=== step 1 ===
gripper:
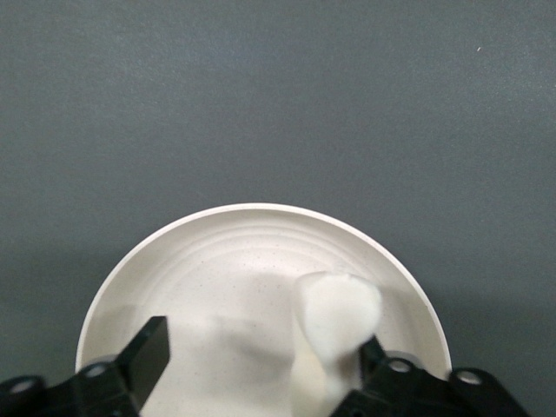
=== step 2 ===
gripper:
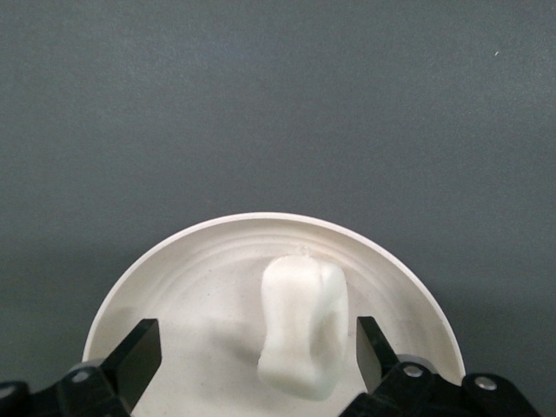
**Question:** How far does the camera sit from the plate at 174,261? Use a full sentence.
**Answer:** Along the camera's viewing axis, the plate at 174,261 is 181 mm out.

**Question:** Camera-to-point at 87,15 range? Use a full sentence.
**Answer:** From where the picture was taken, the point at 87,15 is about 188 mm away.

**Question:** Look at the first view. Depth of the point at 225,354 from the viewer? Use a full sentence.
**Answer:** In camera coordinates, the point at 225,354 has a depth of 201 mm.

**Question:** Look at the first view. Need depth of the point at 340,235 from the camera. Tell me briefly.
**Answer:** The depth of the point at 340,235 is 174 mm.

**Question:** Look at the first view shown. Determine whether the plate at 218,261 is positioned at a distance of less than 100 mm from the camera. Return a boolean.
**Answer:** false

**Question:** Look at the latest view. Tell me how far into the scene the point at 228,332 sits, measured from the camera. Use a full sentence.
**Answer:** The point at 228,332 appears at a camera distance of 195 mm.

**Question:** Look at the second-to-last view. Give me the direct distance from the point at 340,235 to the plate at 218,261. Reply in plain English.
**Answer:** Straight-line distance, the point at 340,235 to the plate at 218,261: 72 mm.

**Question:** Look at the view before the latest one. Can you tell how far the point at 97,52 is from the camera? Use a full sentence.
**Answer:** The distance from the camera to the point at 97,52 comes out to 193 mm.

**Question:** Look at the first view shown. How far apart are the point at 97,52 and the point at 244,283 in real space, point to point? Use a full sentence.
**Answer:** The vector from the point at 97,52 to the point at 244,283 has a length of 159 mm.

